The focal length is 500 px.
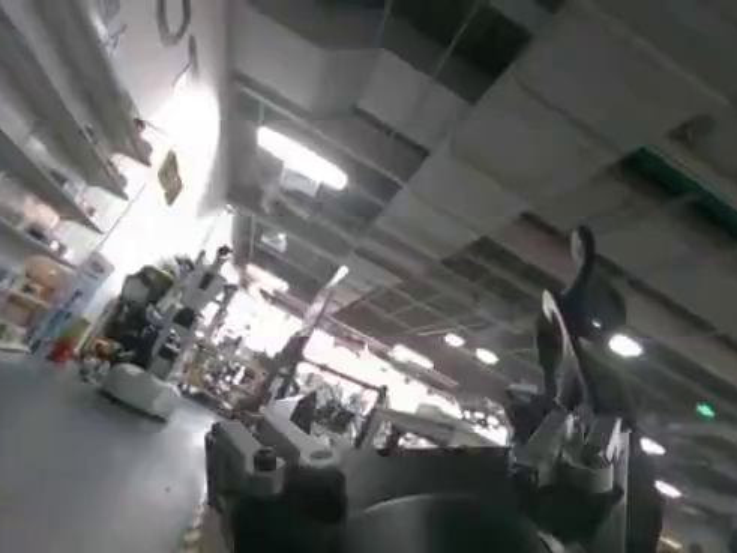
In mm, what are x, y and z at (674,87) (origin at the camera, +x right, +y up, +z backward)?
(1709, 1050, -2697)

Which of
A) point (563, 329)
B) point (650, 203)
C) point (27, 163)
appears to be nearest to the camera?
point (563, 329)

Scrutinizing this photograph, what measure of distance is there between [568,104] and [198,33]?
10.422 ft

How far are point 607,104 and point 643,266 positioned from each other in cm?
270.5

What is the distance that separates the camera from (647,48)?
8.611 feet

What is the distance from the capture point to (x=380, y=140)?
5.97 metres

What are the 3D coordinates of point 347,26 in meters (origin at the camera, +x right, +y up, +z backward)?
(-0.196, 2.360, -4.743)

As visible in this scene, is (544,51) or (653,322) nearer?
(544,51)

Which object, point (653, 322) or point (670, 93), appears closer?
point (670, 93)

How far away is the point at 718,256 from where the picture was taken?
14.589 feet

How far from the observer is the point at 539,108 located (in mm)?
3428

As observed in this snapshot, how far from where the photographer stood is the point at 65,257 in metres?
3.61

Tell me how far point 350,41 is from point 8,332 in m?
3.67

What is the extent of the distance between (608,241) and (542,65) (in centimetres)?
264.0

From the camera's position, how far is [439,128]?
5.15 meters

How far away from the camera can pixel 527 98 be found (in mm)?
3416

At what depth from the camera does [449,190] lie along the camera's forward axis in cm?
502.3

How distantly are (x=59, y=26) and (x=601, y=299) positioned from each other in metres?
2.73

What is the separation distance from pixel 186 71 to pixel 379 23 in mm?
1841

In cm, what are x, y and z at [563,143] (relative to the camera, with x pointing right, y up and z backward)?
(141.8, 96.3, -355.9)

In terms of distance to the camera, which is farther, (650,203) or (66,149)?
(650,203)

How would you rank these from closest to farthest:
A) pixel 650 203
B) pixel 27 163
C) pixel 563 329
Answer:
pixel 563 329 → pixel 27 163 → pixel 650 203

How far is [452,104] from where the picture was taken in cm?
474.0
